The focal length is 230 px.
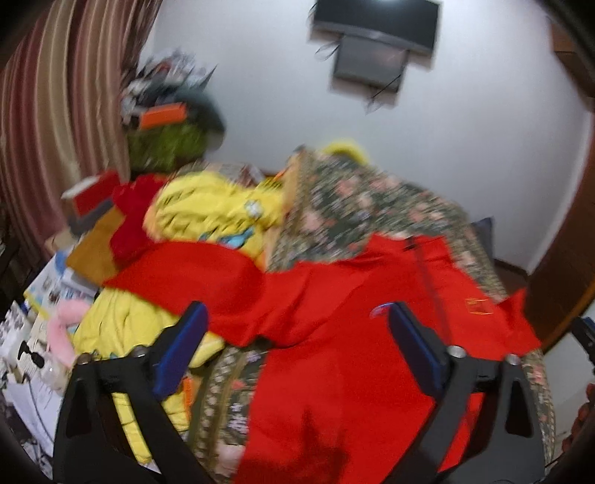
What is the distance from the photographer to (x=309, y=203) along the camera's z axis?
54.1 cm

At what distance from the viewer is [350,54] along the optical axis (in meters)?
0.920

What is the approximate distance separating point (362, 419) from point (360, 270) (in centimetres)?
34.0

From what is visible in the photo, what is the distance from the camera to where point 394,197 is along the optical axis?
664mm

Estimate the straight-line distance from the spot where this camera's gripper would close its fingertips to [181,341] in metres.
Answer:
0.071

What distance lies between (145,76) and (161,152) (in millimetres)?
629

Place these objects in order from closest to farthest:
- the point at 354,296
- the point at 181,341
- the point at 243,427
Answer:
the point at 181,341
the point at 243,427
the point at 354,296

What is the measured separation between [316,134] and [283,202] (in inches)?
38.39

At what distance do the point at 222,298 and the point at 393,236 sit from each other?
439 mm

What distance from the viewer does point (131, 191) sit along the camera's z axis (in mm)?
413

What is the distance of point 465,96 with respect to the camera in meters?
0.896

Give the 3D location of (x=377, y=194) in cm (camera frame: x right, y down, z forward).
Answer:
(23.8, -13.4, 64.6)

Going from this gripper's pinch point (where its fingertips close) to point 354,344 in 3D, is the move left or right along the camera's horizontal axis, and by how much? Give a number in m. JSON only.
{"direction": "right", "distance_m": 0.087}

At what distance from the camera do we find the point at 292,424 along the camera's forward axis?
20.2 centimetres

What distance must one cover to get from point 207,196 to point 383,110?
1185 millimetres

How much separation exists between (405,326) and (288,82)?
1.462 m

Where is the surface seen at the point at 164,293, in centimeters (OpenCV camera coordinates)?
(-20.0, 8.1, 29.4)

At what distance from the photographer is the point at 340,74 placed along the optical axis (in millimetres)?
1008

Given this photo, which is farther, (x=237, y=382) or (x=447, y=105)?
(x=447, y=105)

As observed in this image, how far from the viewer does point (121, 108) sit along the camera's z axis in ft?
3.171

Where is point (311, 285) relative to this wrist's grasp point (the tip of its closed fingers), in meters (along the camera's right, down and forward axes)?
(0.026, 0.054, 0.311)

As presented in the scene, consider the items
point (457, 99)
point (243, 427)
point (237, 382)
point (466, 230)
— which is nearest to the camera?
point (243, 427)

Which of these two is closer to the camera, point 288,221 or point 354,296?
point 354,296

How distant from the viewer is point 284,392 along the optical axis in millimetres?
242

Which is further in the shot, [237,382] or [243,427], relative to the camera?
[237,382]

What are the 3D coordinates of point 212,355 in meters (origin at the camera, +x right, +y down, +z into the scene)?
(-0.121, 0.165, 0.278)

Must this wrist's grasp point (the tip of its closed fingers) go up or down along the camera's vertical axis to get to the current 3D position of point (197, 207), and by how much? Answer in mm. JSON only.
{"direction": "up", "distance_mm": 96}
